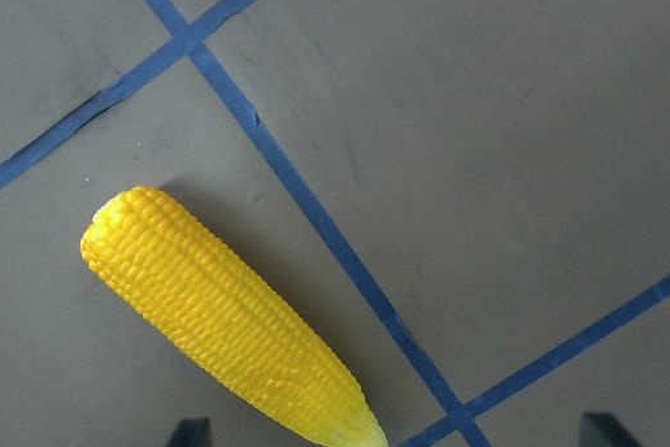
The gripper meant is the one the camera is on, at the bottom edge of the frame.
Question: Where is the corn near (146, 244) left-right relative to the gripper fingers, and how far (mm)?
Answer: 99 millimeters left

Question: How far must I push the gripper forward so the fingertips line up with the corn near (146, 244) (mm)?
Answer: About 107 millimeters

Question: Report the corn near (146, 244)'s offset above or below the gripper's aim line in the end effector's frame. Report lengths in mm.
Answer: 33 millimeters up

